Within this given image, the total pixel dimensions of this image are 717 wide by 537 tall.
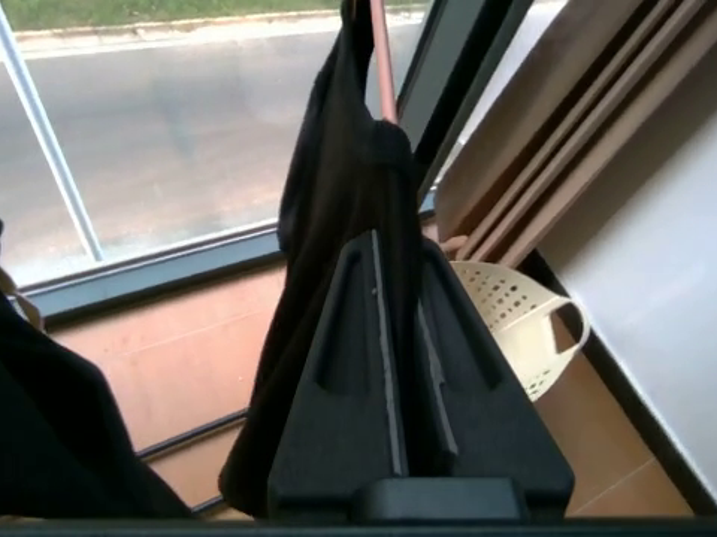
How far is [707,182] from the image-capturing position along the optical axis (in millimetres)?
1106

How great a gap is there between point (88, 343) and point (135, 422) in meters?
0.252

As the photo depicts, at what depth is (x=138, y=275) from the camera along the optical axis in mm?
1339

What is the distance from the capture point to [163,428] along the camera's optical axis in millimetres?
1158

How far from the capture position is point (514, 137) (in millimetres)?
1231

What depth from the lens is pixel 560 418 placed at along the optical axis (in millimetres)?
1447

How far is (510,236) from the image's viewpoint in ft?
4.786

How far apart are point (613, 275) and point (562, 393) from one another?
39.2 cm

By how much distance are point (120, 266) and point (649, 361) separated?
1515 mm

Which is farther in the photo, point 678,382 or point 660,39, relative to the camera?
point 678,382

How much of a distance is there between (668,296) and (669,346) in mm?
148

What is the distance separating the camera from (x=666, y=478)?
1.408 meters

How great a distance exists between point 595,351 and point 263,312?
103.7 centimetres

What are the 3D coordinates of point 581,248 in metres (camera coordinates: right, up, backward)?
(0.673, 0.061, -1.471)

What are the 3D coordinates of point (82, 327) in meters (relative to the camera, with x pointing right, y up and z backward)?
(-0.723, -0.154, -1.256)

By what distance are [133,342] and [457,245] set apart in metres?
1.026

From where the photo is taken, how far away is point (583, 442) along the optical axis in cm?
141.6

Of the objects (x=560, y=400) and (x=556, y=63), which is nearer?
(x=556, y=63)

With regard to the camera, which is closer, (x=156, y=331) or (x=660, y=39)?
(x=660, y=39)

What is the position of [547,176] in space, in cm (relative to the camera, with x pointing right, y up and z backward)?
(47.8, 23.4, -123.5)

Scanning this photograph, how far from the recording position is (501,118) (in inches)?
49.10
